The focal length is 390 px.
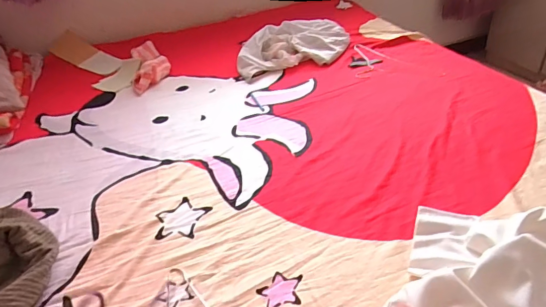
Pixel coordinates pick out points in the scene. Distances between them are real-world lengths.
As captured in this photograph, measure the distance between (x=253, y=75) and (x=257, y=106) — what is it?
214 mm

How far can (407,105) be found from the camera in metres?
1.077

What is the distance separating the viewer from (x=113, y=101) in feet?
4.342

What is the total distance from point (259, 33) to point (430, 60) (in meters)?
0.662

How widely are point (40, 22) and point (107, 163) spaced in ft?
3.897

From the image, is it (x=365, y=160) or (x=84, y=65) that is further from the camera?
(x=84, y=65)

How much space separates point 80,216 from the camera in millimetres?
867

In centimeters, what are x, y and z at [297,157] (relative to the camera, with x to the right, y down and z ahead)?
(6.2, 1.1, 96.2)

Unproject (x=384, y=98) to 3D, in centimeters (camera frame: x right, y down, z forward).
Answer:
(32.6, -16.0, 113.0)

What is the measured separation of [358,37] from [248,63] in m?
0.447

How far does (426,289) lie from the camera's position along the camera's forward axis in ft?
1.904

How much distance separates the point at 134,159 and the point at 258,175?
35.2 centimetres

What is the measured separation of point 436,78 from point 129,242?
38.36 inches

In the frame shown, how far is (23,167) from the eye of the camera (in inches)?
40.93

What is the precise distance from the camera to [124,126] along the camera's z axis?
1.185 m

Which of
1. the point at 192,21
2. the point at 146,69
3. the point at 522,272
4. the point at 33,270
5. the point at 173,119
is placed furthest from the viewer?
the point at 192,21

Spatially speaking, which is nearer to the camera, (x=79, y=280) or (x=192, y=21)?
(x=79, y=280)

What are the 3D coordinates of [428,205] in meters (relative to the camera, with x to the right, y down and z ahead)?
(0.318, 0.106, 0.788)

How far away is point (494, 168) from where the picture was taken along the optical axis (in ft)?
2.757

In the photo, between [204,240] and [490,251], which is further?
[204,240]

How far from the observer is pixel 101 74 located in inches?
58.98

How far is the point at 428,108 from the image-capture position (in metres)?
1.046

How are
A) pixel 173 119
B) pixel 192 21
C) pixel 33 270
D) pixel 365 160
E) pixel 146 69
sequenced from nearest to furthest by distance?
pixel 33 270
pixel 365 160
pixel 173 119
pixel 146 69
pixel 192 21
